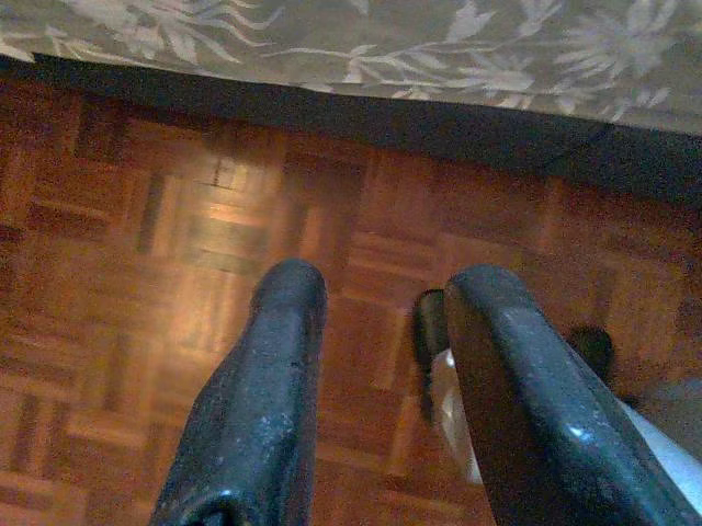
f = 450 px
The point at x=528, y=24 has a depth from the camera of 32.1 cm.
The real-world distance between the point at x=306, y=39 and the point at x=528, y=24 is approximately 17.7 cm.
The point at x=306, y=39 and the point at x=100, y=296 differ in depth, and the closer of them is the point at x=306, y=39.
